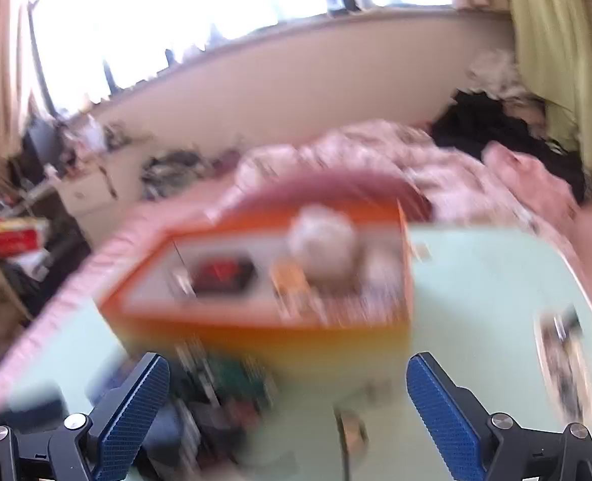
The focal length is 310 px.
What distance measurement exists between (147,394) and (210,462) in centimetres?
10.2

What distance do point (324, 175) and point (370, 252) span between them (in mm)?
202

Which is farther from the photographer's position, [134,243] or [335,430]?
[134,243]

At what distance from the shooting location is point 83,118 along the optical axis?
120.7cm

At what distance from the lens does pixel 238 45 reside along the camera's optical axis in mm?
1127

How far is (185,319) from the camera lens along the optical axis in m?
0.182

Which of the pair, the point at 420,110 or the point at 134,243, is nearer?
the point at 134,243

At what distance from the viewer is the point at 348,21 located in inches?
42.32

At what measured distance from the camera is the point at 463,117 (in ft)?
3.165

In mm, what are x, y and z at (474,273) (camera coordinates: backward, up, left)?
(-238, -26, -156)

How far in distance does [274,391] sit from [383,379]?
71 mm

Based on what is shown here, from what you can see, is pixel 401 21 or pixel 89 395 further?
pixel 401 21

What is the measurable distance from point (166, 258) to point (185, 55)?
4.064 feet

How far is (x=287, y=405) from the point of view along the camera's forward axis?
17.3 centimetres

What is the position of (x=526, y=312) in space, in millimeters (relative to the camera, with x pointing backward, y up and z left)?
(-185, -50, -178)

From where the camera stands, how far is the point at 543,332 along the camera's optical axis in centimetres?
16.3

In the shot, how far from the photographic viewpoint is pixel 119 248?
93.6 centimetres

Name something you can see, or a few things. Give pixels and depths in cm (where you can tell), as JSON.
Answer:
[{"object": "storage box", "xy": [276, 314]}, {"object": "circuit board", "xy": [236, 374], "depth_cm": 17.5}]
